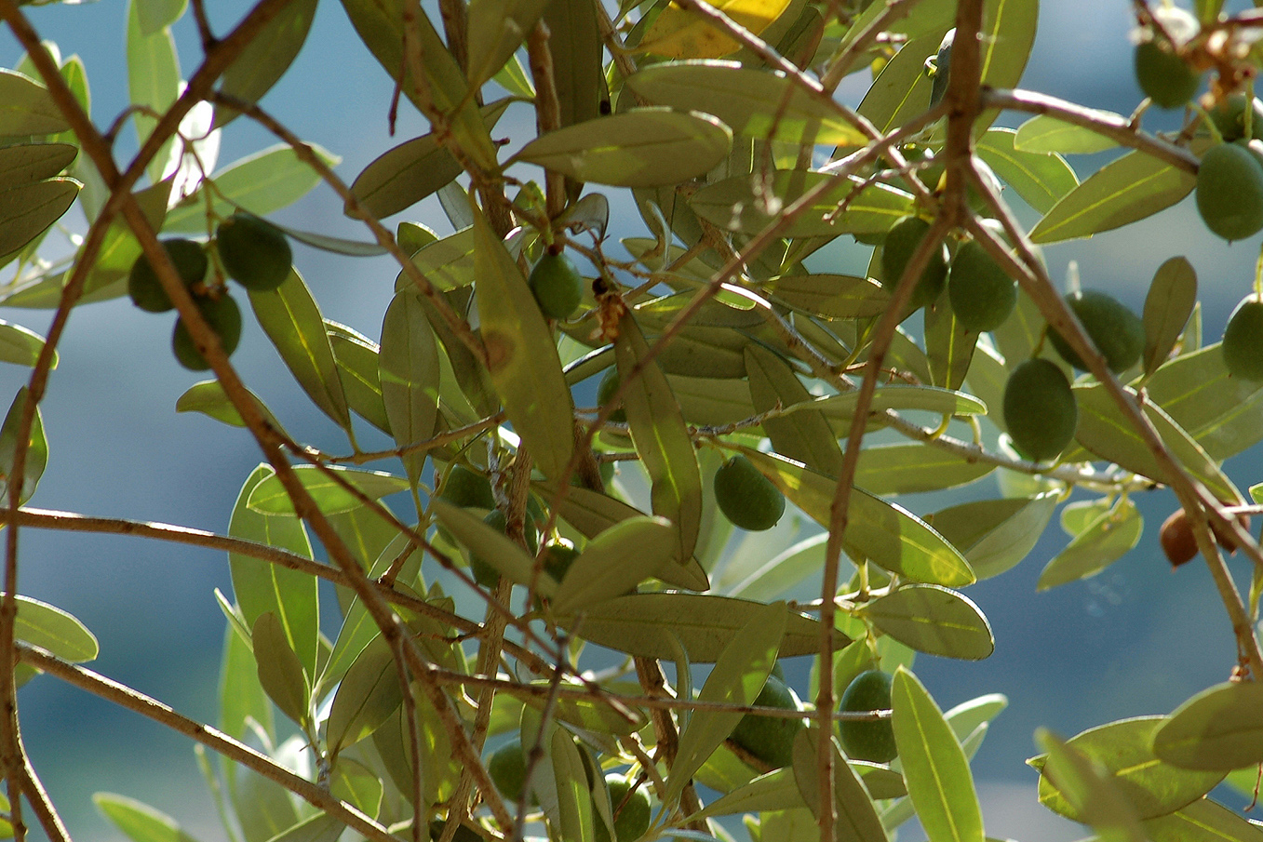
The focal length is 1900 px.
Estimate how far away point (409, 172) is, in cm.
39.0
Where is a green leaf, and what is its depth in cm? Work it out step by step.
Location: (685, 627)
Endpoints: (576, 621), (849, 639)
Apparent span = √((849 − 576)² + (639 − 621)²) = 274 px
Physical span ≈ 5.6 cm
Depth = focal length × physical span / apparent span = 1900 × 5.6 / 274 = 38.8 cm
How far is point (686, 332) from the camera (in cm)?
42.5
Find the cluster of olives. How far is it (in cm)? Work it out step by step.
Location: (213, 300)
Endpoints: (153, 313), (282, 232)
Apparent span = √((282 − 153)² + (313 − 232)²) = 152 px
Physical span ≈ 2.9 cm
Depth = focal length × physical span / apparent span = 1900 × 2.9 / 152 = 36.2 cm
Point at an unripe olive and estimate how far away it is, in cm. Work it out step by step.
Location: (1040, 409)
Endpoints: (1033, 360), (1045, 460)
Apparent span = √((1045 − 1033)² + (460 − 360)²) = 101 px
Physical span ≈ 1.9 cm
Depth = focal length × physical span / apparent span = 1900 × 1.9 / 101 = 35.7 cm
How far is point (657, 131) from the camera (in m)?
0.333
